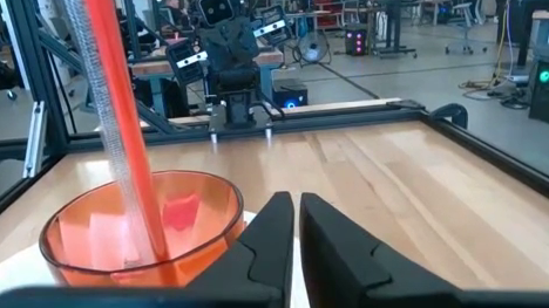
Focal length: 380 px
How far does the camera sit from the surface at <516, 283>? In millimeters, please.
~338 millimeters

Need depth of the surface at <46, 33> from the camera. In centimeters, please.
~66.5 centimeters

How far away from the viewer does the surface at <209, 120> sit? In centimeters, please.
~81.7 centimeters

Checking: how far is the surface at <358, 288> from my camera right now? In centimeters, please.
~6.3 centimeters

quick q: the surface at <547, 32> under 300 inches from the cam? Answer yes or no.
yes

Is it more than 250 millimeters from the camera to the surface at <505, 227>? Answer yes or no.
yes

